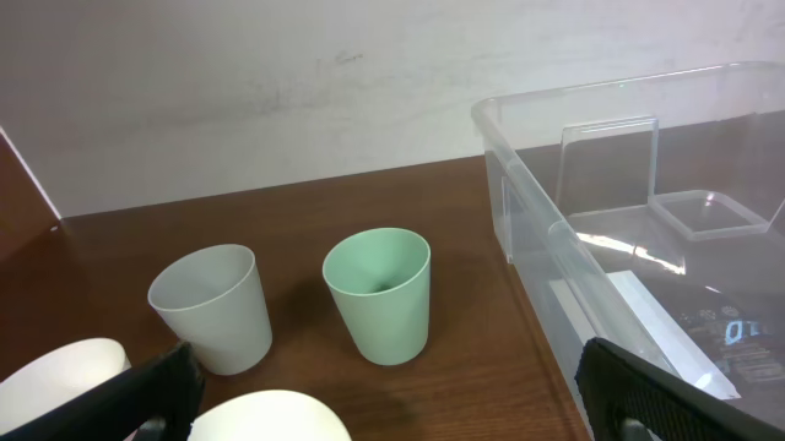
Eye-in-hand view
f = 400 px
Q: From what the wrist cam shows, up or down to be dead-on the white bowl at pixel (271, 415)?
A: down
Q: What's the distance to the white bowl at pixel (271, 415) from the camera position?
A: approximately 23.8 cm
Q: the depth at the container at pixel (635, 161)?
A: approximately 40.9 cm
Q: Can you tell me the distance from the gripper's fingers to the green cup at pixel (377, 263)?
A: approximately 23.1 cm
Q: My fingers vs the white bowl at pixel (271, 415): how far apart, left to right?
A: left 7.3 cm
